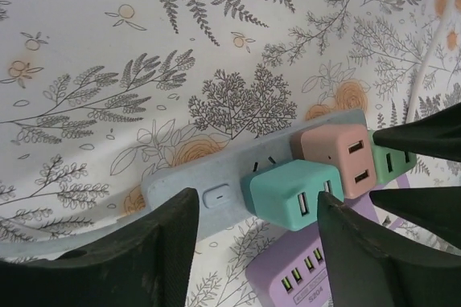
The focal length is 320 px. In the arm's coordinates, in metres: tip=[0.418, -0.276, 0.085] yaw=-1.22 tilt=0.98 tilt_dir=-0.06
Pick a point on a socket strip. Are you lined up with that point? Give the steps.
Socket strip: at (215, 175)
Spot straight below the gripper: (220, 188)
Error right in the image ≈ -0.003 m
Error up in the image ≈ 0.007 m
Image right, in the arm's axes = (cos(yaw), sin(yaw)) = (cos(-1.22), sin(-1.22)) = (0.344, -0.939)
Image up, in the arm's axes = (-sin(yaw), cos(yaw)) = (0.939, 0.344)
Move = error right × image right + error up × image up = -0.003 × (0.344, -0.939) + 0.007 × (0.939, 0.344) = (0.006, 0.005) m
New position = tip + move = (0.418, -0.276) + (0.006, 0.005) = (0.424, -0.271) m
Distance to move = √(0.006² + 0.005²) = 0.008 m
Lined up (within 0.02 m)? 0.008 < 0.02, so yes
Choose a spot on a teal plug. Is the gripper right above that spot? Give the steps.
Teal plug: at (279, 192)
Spot straight below the gripper: (220, 188)
Error right in the image ≈ 0.017 m
Error up in the image ≈ 0.000 m
Image right, in the arm's axes = (cos(yaw), sin(yaw)) = (cos(-1.22), sin(-1.22)) = (0.344, -0.939)
Image up, in the arm's axes = (-sin(yaw), cos(yaw)) = (0.939, 0.344)
Move = error right × image right + error up × image up = 0.017 × (0.344, -0.939) + 0.000 × (0.939, 0.344) = (0.006, -0.016) m
New position = tip + move = (0.418, -0.276) + (0.006, -0.016) = (0.424, -0.292) m
Distance to move = √(0.006² + (-0.016)²) = 0.017 m
Lined up (within 0.02 m)? 0.017 < 0.02, so yes
